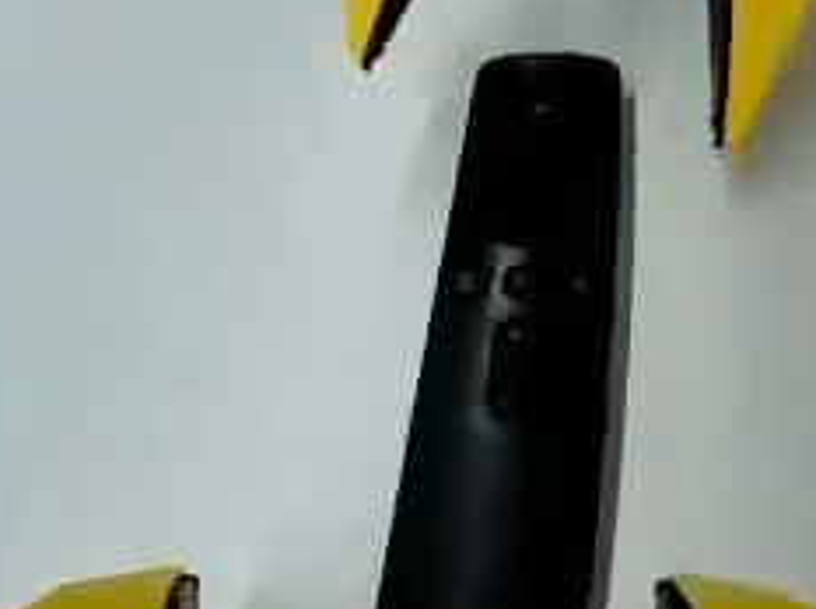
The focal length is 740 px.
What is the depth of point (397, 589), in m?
0.129
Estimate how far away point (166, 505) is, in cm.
15.4
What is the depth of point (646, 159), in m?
0.186
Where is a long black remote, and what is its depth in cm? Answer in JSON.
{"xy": [492, 537], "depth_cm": 13.0}
